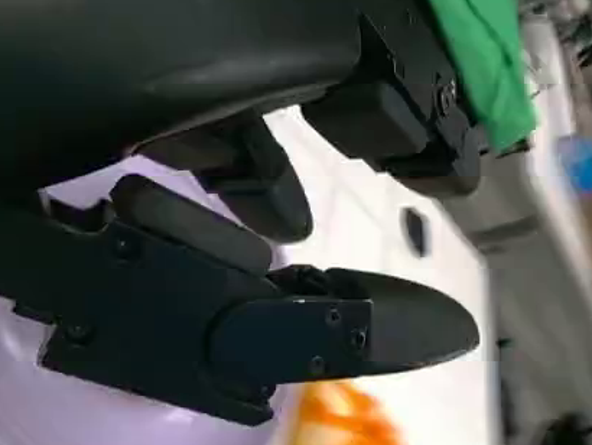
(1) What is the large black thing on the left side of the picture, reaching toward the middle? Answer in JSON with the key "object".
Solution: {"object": "robot hand with jointed fingers"}
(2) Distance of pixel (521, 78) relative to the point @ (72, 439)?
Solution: Approximately 784 mm.
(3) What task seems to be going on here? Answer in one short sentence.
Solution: A robot hand seems to be reaching over or handling something pale purple above a white surface, but the exact task isn't clear.
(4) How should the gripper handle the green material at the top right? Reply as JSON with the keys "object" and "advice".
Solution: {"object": "green material", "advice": "Move slowly near it and keep it clear of the finger joints so it doesn't snag."}
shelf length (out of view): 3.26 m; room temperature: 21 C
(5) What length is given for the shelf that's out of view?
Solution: 3.26 m
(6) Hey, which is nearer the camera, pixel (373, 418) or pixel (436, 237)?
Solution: Pixel (373, 418) is nearer the lens.
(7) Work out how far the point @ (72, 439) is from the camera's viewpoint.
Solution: Maybe 247 mm.
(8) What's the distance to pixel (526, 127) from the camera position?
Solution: Roughly 825 mm.
